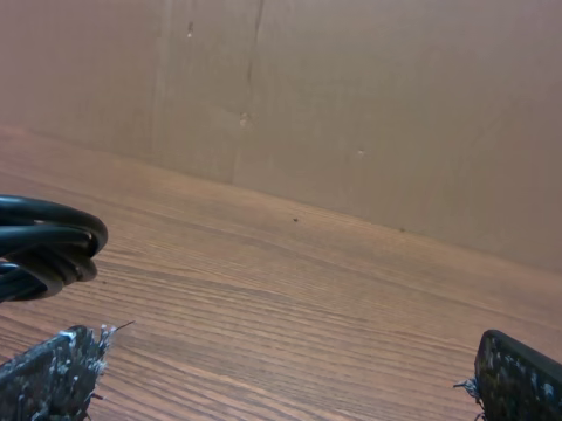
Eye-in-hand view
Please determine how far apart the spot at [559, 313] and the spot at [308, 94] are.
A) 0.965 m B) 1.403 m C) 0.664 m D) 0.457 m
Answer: D
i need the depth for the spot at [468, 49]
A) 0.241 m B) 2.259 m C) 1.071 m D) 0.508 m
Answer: D
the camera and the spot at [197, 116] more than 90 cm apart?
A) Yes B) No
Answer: B
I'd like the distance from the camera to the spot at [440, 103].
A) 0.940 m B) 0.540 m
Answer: B
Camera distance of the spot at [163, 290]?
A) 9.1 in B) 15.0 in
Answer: B
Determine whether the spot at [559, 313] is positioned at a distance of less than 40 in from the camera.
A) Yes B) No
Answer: A
